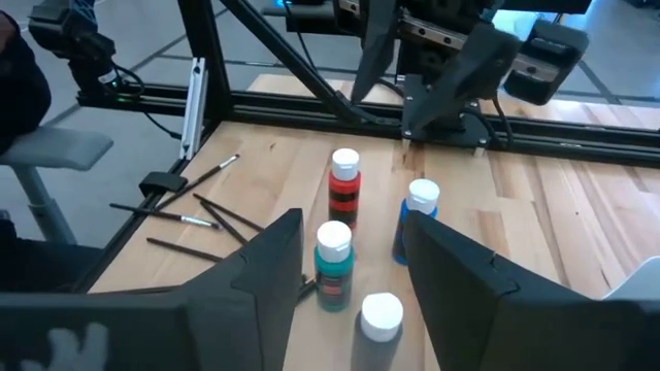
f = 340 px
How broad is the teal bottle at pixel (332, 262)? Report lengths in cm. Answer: My estimate is 3.1 centimeters.
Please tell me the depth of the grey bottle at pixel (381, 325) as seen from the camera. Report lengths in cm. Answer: Close to 21.1 centimeters.
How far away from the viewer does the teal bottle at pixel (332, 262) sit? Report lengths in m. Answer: Close to 0.271 meters.
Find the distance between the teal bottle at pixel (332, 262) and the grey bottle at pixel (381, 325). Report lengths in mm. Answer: roughly 72 millimeters
